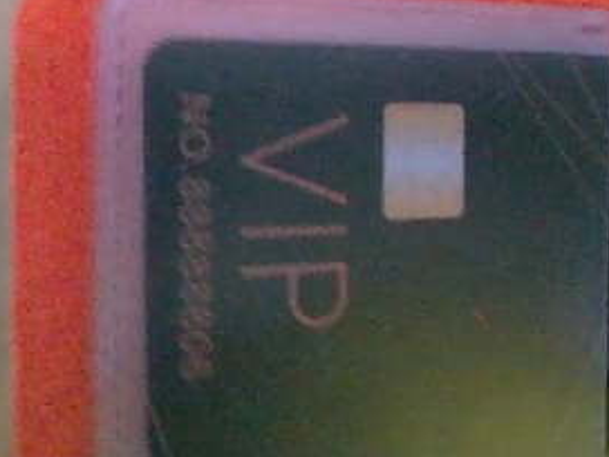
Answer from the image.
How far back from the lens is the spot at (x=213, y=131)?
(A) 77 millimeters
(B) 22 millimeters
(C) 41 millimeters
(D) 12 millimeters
(A)

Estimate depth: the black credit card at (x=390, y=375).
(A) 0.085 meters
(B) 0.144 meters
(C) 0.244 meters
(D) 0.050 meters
(A)

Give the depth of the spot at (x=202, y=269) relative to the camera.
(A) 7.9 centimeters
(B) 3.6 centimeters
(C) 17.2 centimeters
(A)

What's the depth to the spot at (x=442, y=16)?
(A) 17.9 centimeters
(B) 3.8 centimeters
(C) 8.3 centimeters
(C)

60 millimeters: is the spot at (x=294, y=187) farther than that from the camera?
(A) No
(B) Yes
(B)

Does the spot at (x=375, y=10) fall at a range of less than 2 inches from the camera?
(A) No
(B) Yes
(A)

